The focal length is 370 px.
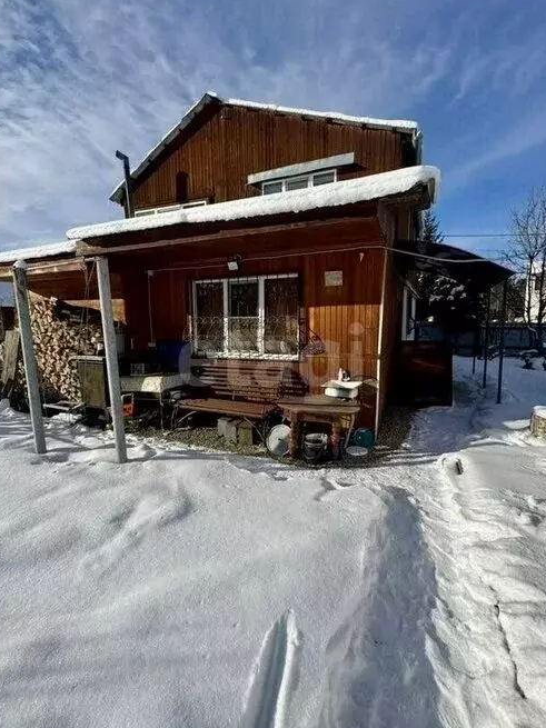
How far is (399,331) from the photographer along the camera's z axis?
8.75 m

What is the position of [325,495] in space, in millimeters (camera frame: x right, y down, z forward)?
(499, 1248, 3583)

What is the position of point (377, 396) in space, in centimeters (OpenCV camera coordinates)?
(154, 47, 554)

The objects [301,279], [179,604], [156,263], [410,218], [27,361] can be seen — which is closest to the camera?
[179,604]

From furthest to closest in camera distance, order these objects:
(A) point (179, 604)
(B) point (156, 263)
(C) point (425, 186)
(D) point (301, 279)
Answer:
(B) point (156, 263) → (D) point (301, 279) → (C) point (425, 186) → (A) point (179, 604)

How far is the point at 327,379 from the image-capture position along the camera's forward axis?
5.96 m

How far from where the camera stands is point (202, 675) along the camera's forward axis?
5.84 ft

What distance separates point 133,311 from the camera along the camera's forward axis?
7.12 m

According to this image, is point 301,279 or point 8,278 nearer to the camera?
point 301,279

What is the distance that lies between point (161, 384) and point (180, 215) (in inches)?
105

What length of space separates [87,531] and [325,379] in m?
3.96

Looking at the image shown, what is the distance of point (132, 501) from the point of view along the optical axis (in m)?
3.37

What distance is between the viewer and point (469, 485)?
372 cm

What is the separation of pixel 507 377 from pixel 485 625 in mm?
9738

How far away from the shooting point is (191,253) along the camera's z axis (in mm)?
6566

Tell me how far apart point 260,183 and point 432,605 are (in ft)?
29.2

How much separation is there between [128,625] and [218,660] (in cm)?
57

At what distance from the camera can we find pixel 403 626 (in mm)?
2140

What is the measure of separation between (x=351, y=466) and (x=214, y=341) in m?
3.48

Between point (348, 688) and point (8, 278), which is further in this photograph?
point (8, 278)

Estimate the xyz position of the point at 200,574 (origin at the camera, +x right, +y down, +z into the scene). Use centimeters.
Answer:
(-48, 138, 248)

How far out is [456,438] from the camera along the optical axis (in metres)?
5.58
